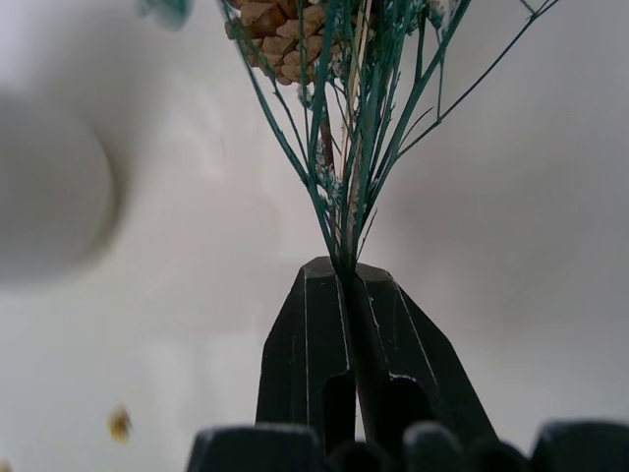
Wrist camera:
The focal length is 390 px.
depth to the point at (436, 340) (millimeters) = 68
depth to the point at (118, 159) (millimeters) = 190
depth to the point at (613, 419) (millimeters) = 149
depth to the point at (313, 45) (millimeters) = 99
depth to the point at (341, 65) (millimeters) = 88
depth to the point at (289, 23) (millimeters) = 100
